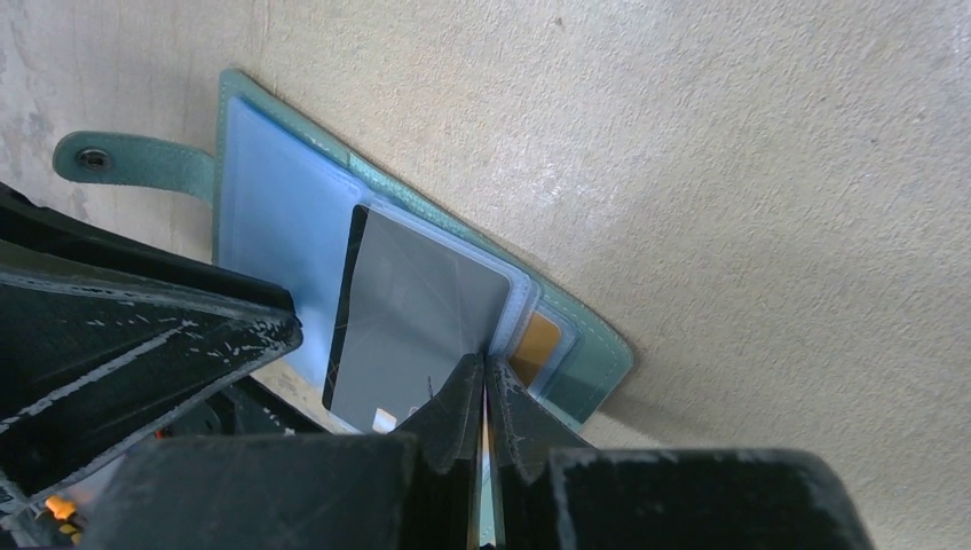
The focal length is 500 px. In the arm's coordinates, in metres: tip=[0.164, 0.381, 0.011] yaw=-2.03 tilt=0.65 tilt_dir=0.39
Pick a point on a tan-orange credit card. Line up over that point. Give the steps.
Tan-orange credit card: pixel (541, 338)
Spot straight below the gripper: (502, 356)
Gap right in the picture ≈ 0.014 m
Gap up in the picture ≈ 0.012 m
Picture right, in the arm's axes = (cos(yaw), sin(yaw)) = (cos(-2.03), sin(-2.03)) = (-0.443, -0.896)
Picture up, in the arm's axes = (-sin(yaw), cos(yaw)) = (0.896, -0.443)
Move = gap right * picture right + gap up * picture up = 0.014 * (-0.443, -0.896) + 0.012 * (0.896, -0.443) = (0.005, -0.018) m
New position = tip + move = (0.164, 0.381) + (0.005, -0.018) = (0.169, 0.363) m
Distance to move = sqrt(0.005^2 + (-0.018)^2) = 0.019 m
Lined up before the move (within 0.02 m)? 0.019 < 0.02, so yes
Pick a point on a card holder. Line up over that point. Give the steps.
Card holder: pixel (99, 157)
Spot straight below the gripper: (502, 356)
Gap right in the picture ≈ -0.150 m
Gap up in the picture ≈ 0.053 m
Picture right, in the arm's axes = (cos(yaw), sin(yaw)) = (cos(-2.03), sin(-2.03)) = (-0.443, -0.896)
Picture up, in the arm's axes = (-sin(yaw), cos(yaw)) = (0.896, -0.443)
Move = gap right * picture right + gap up * picture up = -0.150 * (-0.443, -0.896) + 0.053 * (0.896, -0.443) = (0.114, 0.111) m
New position = tip + move = (0.164, 0.381) + (0.114, 0.111) = (0.278, 0.492) m
Distance to move = sqrt(0.114^2 + 0.111^2) = 0.159 m
Lined up before the move (within 0.02 m)? 0.159 >= 0.02, so no
